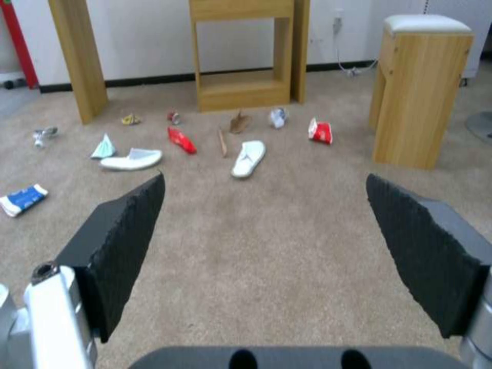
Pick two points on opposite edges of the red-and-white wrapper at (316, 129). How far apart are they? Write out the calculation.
Actual size ~ 11.2 cm
Edge pixels: (309, 127), (331, 133)
Apparent size = sqrt((331 - 309)**2 + (133 - 127)**2) = 23 px
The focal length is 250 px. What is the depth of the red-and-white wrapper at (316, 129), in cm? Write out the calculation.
Distance from the camera = focal length * actual size / apparent size = 250 * 11.2 / 23 = 121.7 cm
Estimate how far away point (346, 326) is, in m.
0.56
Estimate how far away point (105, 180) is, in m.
1.01
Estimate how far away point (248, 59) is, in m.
2.06
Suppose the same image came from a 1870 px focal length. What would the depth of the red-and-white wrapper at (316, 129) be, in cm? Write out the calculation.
Distance from the camera = focal length * actual size / apparent size = 1870 * 11.2 / 23 = 910.6 cm
